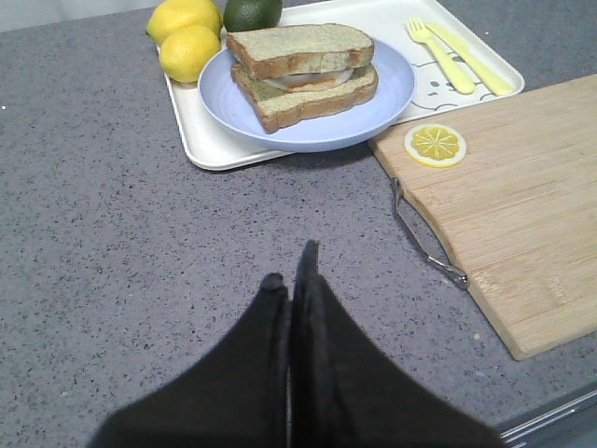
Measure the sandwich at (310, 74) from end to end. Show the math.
Real span ≈ 14.8 cm
Edge pixels: (237, 84), (373, 67)
Span in the image = √((373 - 237)² + (84 - 67)²) = 137 px
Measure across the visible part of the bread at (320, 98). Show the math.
Real span ≈ 12.9 cm
Edge pixels: (245, 97), (369, 99)
Span in the image = √((369 - 245)² + (99 - 97)²) = 124 px
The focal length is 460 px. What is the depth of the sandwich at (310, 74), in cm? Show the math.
Distance from the camera = focal length · real span / span in the image = 460 · 14.8 / 137 = 49.7 cm
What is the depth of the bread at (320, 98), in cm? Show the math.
Distance from the camera = focal length · real span / span in the image = 460 · 12.9 / 124 = 47.9 cm
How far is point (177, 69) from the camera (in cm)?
49.7
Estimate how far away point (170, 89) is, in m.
0.502
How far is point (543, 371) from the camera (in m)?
0.313
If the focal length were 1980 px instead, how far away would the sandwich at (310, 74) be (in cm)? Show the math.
Distance from the camera = focal length · real span / span in the image = 1980 · 14.8 / 137 = 213.9 cm
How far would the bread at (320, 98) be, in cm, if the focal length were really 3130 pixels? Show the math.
Distance from the camera = focal length · real span / span in the image = 3130 · 12.9 / 124 = 325.6 cm
